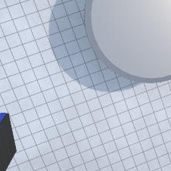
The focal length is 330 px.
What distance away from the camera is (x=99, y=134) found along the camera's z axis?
24.7 centimetres

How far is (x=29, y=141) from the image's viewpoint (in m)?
0.247

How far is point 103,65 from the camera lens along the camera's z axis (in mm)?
237

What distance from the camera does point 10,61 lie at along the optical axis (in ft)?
0.775
